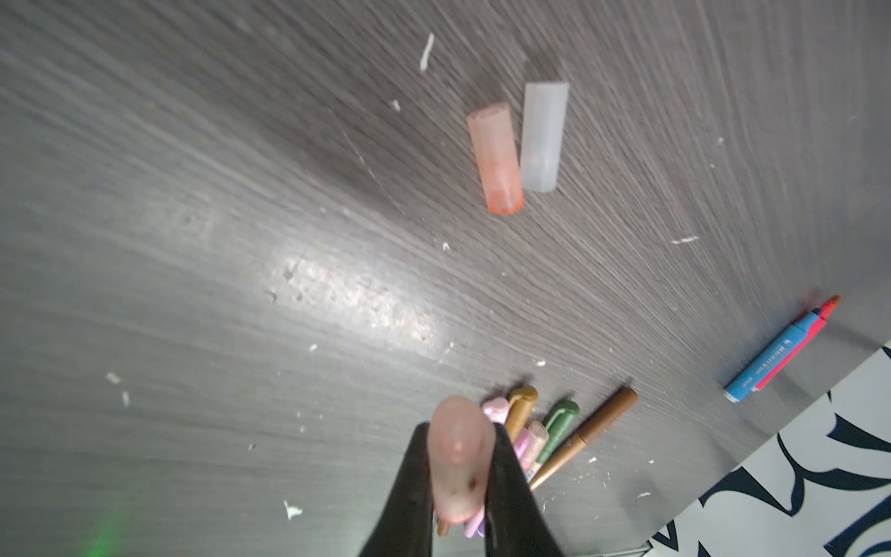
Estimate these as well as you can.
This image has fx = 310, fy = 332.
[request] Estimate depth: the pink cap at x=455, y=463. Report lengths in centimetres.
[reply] 7.5
